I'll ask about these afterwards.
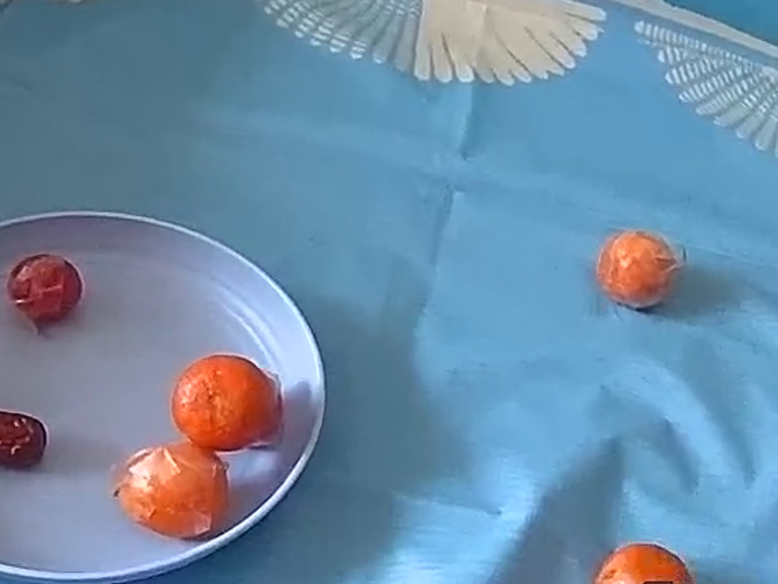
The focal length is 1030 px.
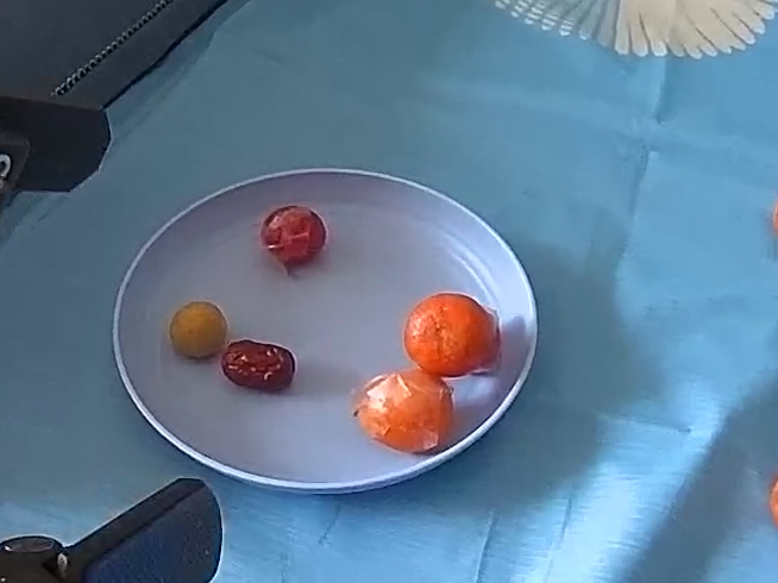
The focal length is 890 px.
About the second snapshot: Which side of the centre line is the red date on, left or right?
left
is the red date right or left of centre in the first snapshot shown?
left
